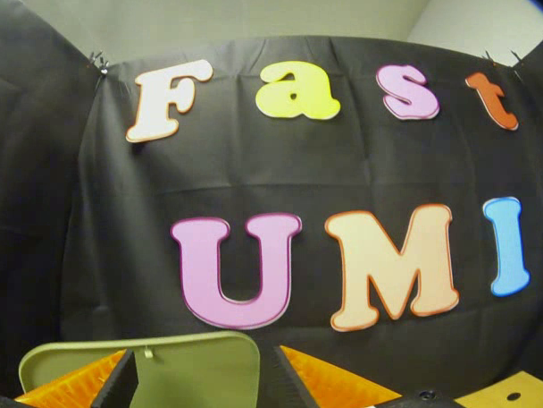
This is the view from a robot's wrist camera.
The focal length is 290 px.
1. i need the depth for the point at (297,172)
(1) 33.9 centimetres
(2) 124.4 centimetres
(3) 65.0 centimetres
3
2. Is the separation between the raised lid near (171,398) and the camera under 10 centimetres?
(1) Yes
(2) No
2
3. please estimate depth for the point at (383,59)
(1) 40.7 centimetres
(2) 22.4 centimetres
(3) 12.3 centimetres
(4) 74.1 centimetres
4
